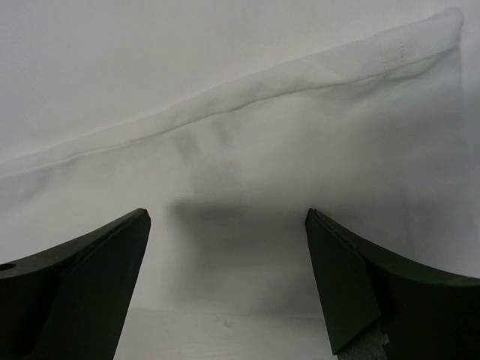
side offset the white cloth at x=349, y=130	right 56 mm
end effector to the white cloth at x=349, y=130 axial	22 mm
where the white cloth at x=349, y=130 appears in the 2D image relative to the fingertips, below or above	above
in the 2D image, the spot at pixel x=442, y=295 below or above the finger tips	below
